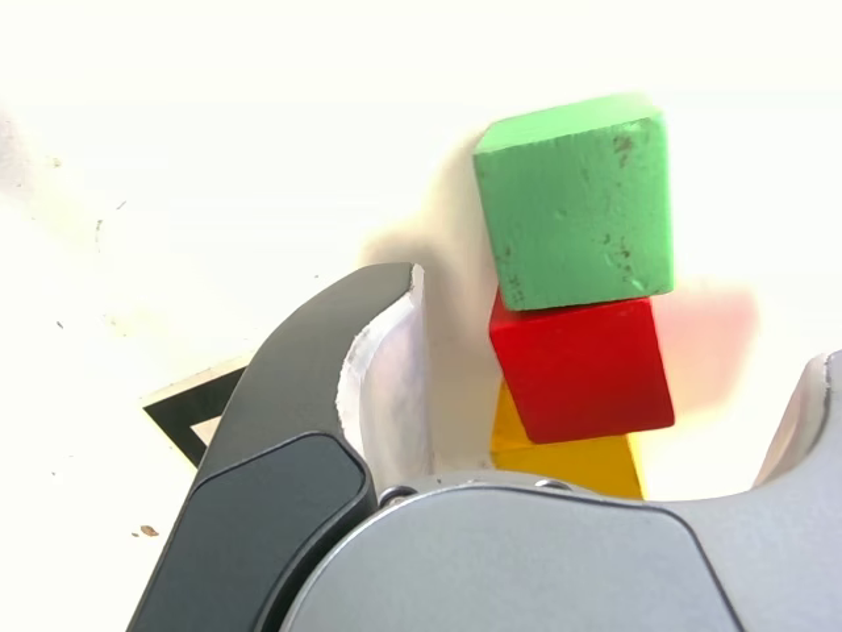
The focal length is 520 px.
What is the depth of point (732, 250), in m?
0.15
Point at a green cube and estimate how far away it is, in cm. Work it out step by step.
Location: (571, 177)
Endpoints: (484, 215), (667, 190)
Apparent span = √((667 − 484)² + (215 − 190)²) = 185 px
True span ≈ 3.9 cm
Distance = focal length × true span ÷ apparent span = 520 × 3.9 ÷ 185 = 11.0 cm
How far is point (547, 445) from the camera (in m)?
0.15
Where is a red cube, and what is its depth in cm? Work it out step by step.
Location: (583, 368)
Endpoints: (503, 371), (659, 350)
Apparent span = √((659 − 503)² + (371 − 350)²) = 157 px
True span ≈ 3.9 cm
Distance = focal length × true span ÷ apparent span = 520 × 3.9 ÷ 157 = 12.9 cm
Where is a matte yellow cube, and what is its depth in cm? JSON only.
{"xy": [600, 466], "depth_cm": 14.8}
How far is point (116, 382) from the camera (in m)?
0.24
